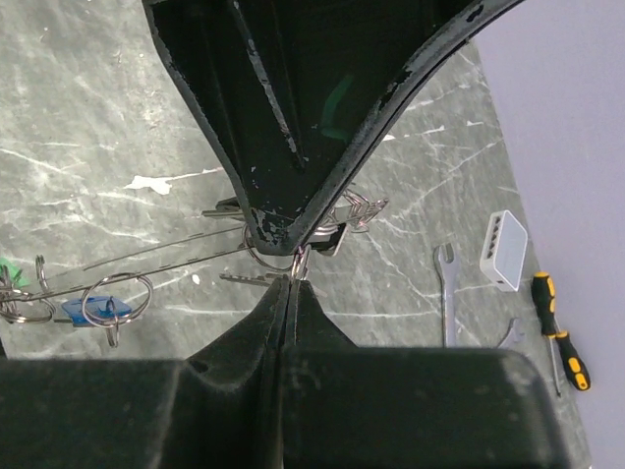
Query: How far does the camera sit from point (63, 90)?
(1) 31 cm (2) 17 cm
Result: (1) 31 cm
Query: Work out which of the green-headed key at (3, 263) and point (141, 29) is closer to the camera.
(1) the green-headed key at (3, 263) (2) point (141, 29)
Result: (1) the green-headed key at (3, 263)
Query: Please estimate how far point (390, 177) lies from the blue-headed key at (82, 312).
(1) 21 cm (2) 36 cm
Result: (2) 36 cm
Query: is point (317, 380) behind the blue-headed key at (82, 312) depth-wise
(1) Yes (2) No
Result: (2) No
